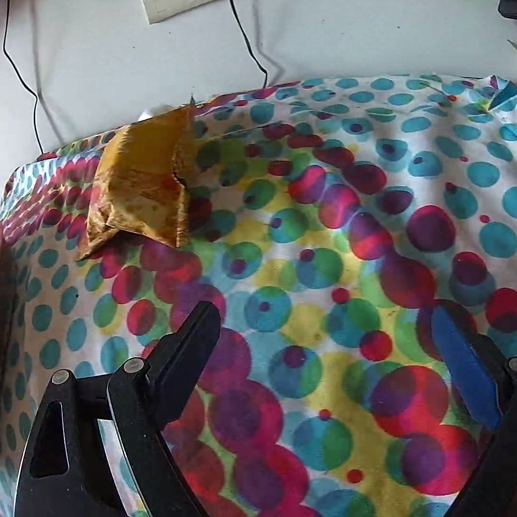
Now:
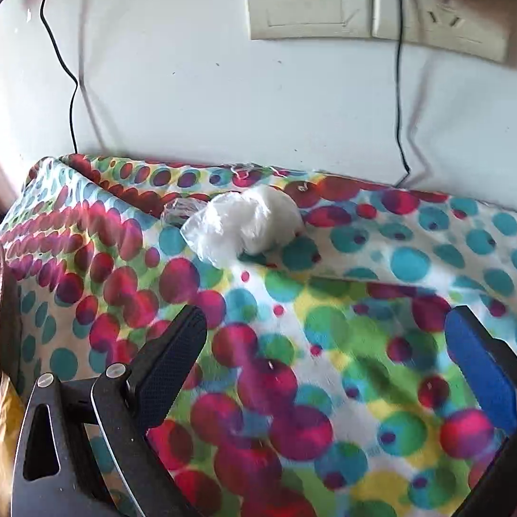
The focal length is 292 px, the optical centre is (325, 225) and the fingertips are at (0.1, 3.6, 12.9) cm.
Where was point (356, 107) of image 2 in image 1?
[220, 44]
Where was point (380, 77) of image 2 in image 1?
[228, 20]
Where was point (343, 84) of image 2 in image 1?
[208, 32]
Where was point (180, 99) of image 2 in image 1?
[112, 79]
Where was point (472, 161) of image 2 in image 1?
[307, 51]
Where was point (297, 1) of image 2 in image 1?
out of view
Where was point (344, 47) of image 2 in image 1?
[203, 10]
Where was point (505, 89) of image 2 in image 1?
out of view
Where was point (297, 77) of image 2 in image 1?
[181, 38]
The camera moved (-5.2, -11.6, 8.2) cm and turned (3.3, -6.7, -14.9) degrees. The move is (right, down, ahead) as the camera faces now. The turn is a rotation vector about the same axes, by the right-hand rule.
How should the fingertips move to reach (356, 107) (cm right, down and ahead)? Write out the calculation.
Same point in image 1: (220, 44)
Lens distortion: too large to triangulate
Depth by eye ≈ 19.5 cm
Right of the camera ≈ 2.2 cm
Down from the camera ≈ -8.3 cm
From the fingertips = (right, down, depth) - fingertips = (2.2, -8.3, 19.5) - (0.1, 3.6, 12.9) = (2.1, -11.9, 6.6) cm
Between the fingers? no
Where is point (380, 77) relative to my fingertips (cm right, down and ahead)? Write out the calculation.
Same point in image 1: (228, 20)
Lens distortion: too large to triangulate
Depth by eye ≈ 17.4 cm
Right of the camera ≈ 3.6 cm
Down from the camera ≈ -9.8 cm
From the fingertips = (right, down, depth) - fingertips = (3.6, -9.8, 17.4) - (0.1, 3.6, 12.9) = (3.5, -13.4, 4.5) cm
Between the fingers? no
